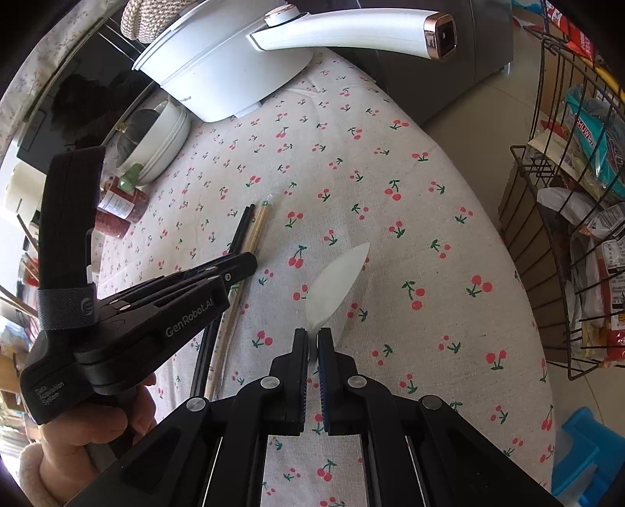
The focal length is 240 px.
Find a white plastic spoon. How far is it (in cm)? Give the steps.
Pixel: (335, 284)
Endpoints: (310, 288), (340, 303)
Apparent size = √((340 − 310)² + (303 − 288)²) = 34 px
True size ≈ 2.0 cm
Depth = focal length × true size / apparent size = 240 × 2.0 / 34 = 14.1 cm
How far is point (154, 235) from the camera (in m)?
0.280
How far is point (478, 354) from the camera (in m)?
0.107
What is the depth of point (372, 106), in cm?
19.0
